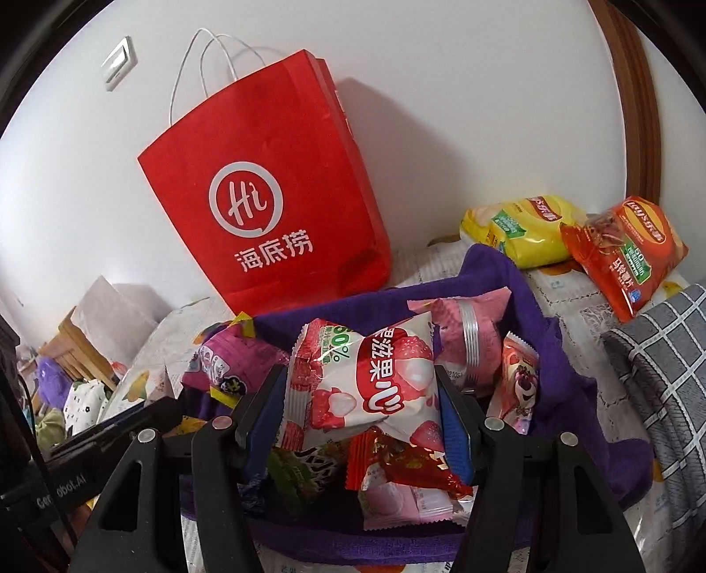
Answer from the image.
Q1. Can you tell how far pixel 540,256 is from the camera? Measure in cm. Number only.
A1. 23.9

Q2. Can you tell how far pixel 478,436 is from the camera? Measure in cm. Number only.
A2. 6.8

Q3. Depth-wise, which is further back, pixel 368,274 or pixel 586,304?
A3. pixel 368,274

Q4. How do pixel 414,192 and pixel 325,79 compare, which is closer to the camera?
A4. pixel 325,79

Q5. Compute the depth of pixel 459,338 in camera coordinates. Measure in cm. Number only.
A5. 16.2

